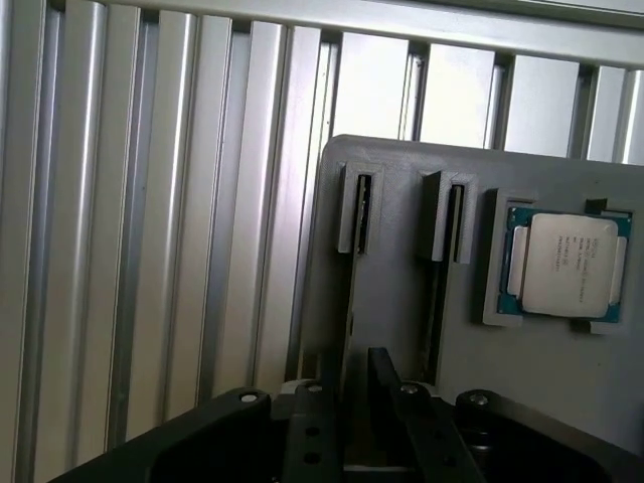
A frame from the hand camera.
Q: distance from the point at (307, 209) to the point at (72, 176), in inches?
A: roughly 4.2 in
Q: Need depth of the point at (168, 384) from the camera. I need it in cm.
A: roughly 18.4 cm
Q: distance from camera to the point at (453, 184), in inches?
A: roughly 6.0 in
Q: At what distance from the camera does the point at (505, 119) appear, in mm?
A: roughly 183 mm
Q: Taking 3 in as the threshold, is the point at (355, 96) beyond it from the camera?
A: yes
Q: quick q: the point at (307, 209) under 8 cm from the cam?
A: no
